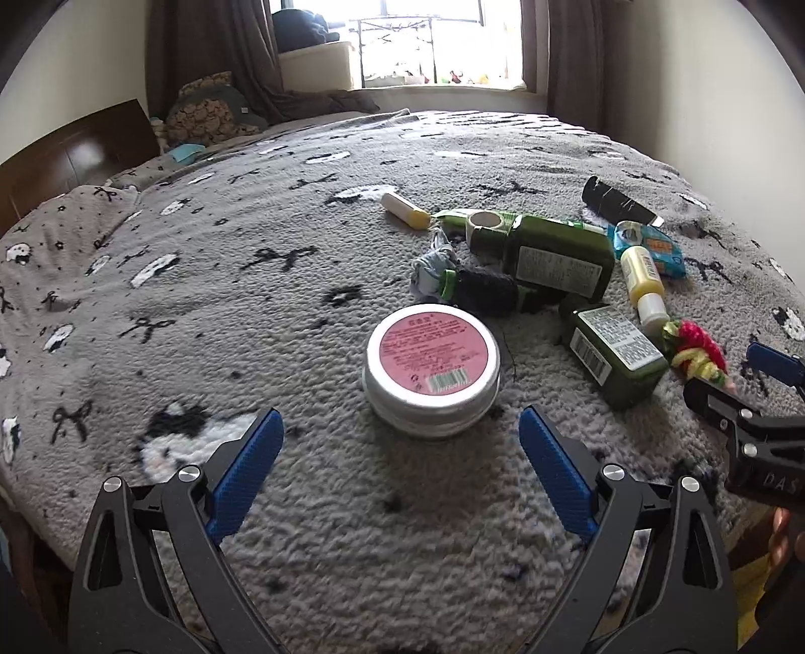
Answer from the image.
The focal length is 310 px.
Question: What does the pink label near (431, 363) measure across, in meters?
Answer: 0.050m

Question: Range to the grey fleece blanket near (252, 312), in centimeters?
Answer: 22.1cm

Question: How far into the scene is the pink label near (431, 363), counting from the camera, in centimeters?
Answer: 13.9cm

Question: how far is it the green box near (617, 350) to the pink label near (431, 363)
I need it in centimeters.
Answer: 10.0cm

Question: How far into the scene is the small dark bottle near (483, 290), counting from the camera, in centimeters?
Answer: 18.3cm

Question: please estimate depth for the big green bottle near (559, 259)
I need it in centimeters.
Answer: 18.7cm

